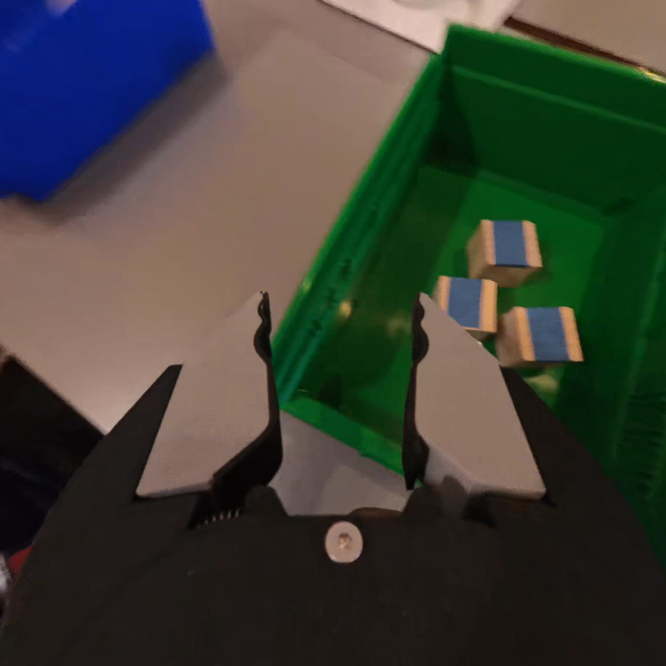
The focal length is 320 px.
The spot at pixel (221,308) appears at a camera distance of 283 mm.
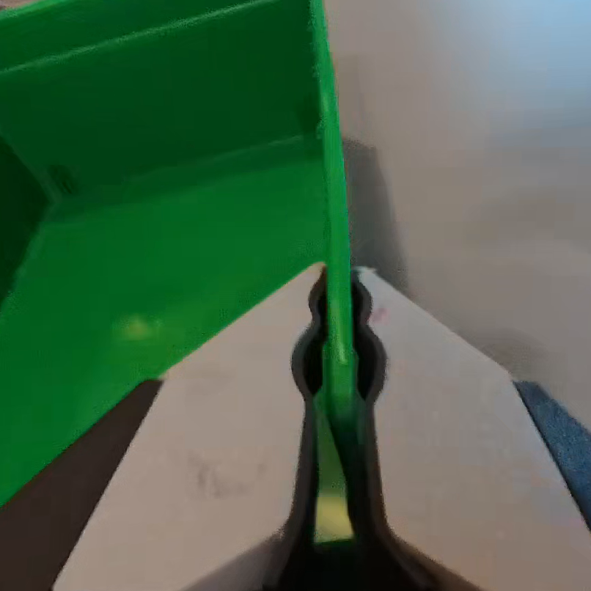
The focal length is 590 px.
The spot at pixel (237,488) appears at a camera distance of 77 mm.
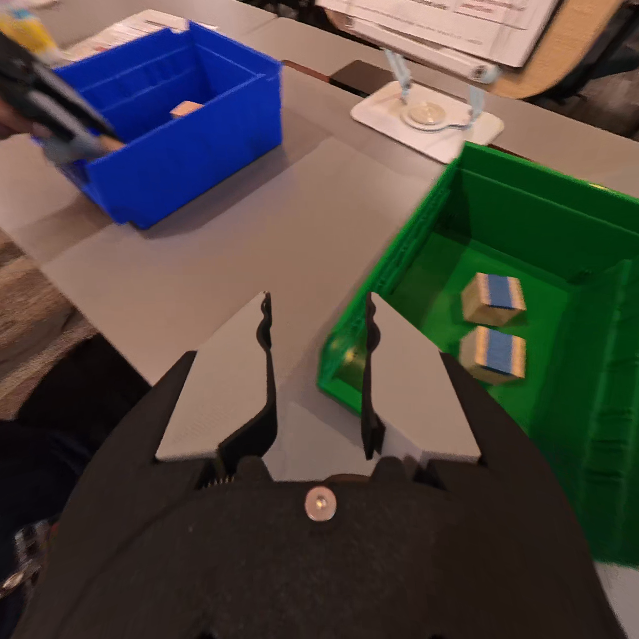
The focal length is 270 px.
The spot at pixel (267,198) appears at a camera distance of 391 mm.
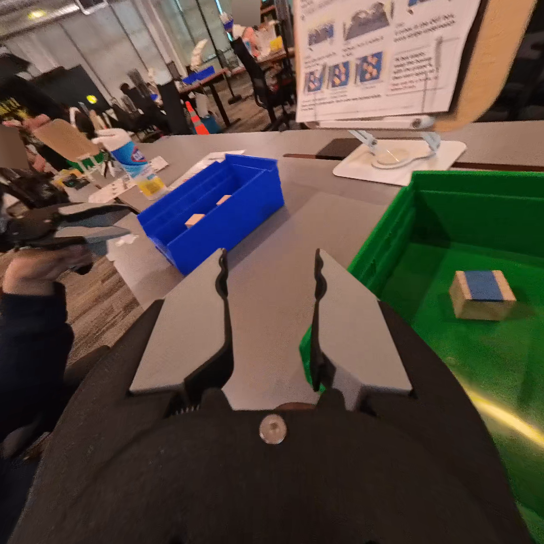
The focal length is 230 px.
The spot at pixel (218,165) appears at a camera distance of 601 mm.
